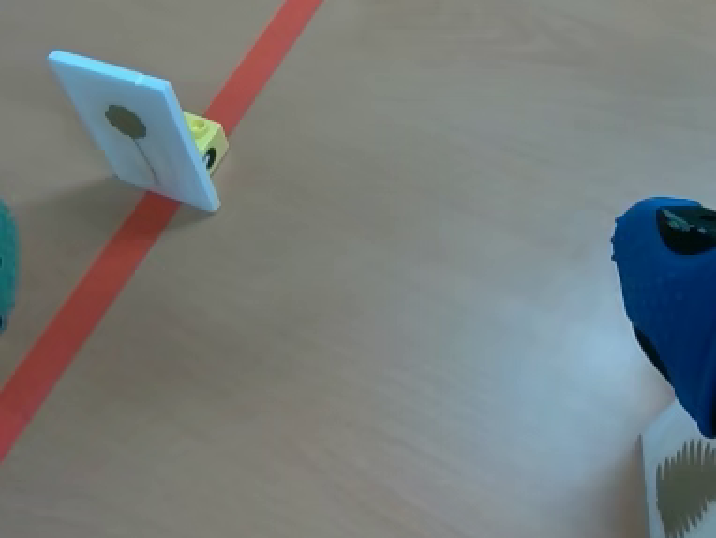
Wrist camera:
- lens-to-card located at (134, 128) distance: 311mm
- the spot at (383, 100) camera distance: 383mm
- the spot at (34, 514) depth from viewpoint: 307mm
